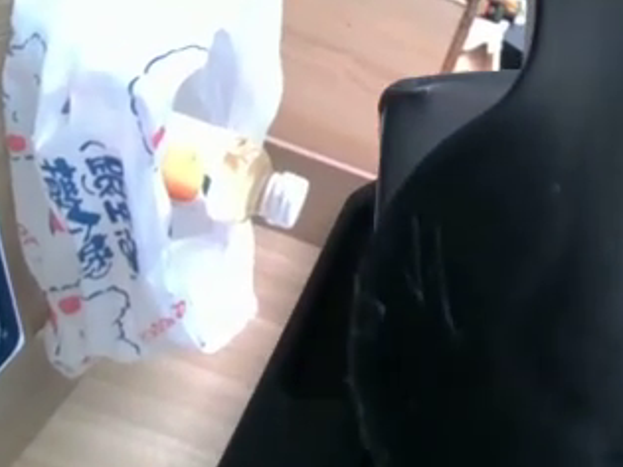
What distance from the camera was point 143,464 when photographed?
0.644m

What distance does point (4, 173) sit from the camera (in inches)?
17.31

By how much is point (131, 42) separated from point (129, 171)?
0.230ft

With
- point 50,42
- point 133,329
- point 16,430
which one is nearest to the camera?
point 50,42

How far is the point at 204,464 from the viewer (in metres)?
0.654

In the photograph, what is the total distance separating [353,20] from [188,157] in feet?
1.475

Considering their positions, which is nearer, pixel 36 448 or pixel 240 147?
pixel 240 147

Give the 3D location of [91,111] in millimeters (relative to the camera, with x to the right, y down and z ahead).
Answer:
(-114, -65, 373)

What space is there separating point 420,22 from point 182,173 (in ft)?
1.564

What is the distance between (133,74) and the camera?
0.369 m

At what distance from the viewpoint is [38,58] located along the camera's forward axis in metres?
0.386

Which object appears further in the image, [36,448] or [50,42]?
[36,448]

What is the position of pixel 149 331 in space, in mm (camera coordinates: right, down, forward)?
(-108, 68, 474)

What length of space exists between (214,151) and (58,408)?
35.4 centimetres

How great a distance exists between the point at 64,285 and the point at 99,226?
0.066m

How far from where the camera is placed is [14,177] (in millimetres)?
433

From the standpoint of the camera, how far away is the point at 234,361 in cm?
76.5

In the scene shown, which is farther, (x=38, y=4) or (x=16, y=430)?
(x=16, y=430)

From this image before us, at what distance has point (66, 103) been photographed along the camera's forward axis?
37.7 centimetres

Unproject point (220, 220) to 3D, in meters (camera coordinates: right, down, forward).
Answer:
(-0.061, -0.009, 0.470)

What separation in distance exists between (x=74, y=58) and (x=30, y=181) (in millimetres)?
86

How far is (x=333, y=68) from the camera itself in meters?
0.857

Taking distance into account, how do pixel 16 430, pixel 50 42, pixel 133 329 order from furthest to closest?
pixel 16 430 → pixel 133 329 → pixel 50 42
